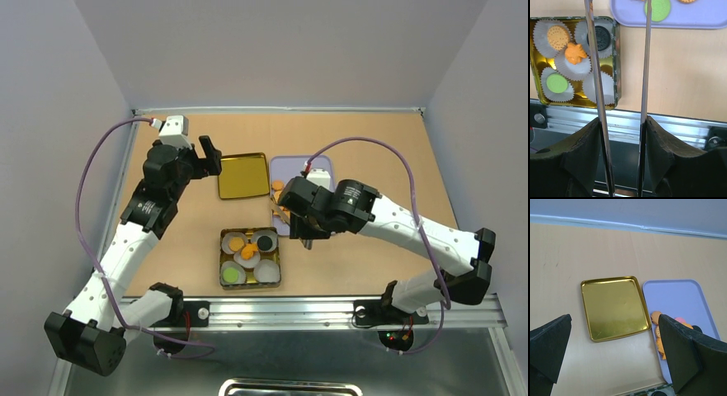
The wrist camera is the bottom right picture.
How far away along the pointing direction is the flat gold lid at [614, 308] from the gripper fingertips? Report lengths in millimeters. Number only.
186
I need to center on the flat gold lid at [614, 308]. Shift left or right?
left
